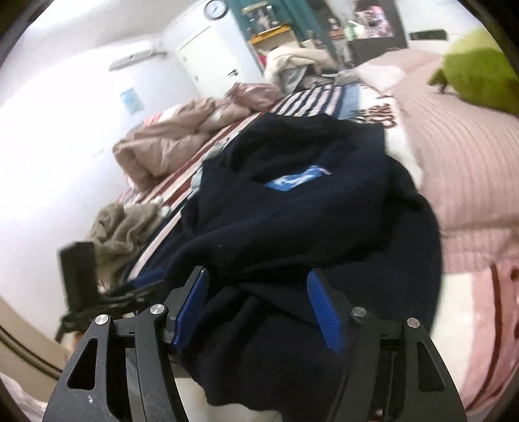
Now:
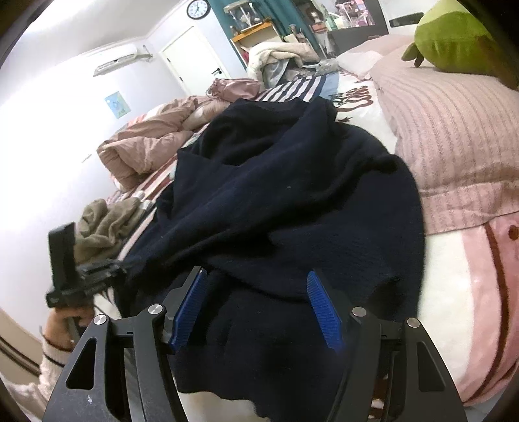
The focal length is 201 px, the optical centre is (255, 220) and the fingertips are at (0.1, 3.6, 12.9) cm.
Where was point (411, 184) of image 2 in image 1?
[433, 225]
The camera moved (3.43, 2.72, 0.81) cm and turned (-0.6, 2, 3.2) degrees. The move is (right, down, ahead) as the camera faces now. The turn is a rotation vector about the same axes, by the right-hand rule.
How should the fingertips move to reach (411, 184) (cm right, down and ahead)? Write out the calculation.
Same point in image 1: (433, 225)
Lens distortion: too large to triangulate
Estimated depth ≈ 14.0 cm
Right of the camera ≈ 14.2 cm
Down from the camera ≈ -3.3 cm
Offset = (right, down, depth) − fingertips = (14.2, -3.3, 14.0) − (0.1, 3.6, 12.9) = (14.1, -6.9, 1.1) cm
Between the fingers? no
